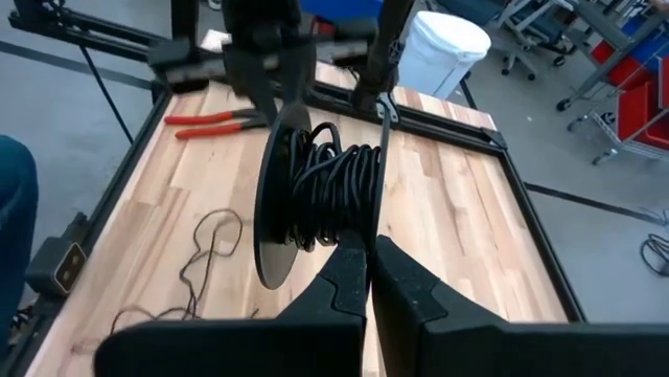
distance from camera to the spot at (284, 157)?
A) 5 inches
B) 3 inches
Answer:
A)
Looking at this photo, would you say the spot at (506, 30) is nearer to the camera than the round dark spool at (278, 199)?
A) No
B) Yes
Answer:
A)
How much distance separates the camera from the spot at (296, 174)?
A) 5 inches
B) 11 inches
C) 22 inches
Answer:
A)
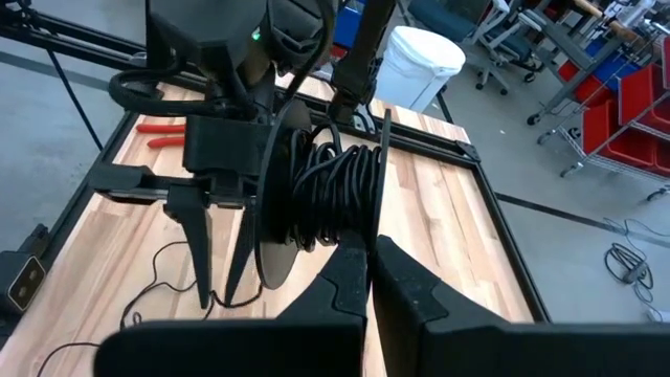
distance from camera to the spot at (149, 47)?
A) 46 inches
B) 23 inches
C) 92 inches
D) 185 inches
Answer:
B)
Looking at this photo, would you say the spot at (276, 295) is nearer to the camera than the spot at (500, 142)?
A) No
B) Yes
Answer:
B)
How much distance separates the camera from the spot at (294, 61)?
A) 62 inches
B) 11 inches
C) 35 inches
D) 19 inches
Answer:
B)
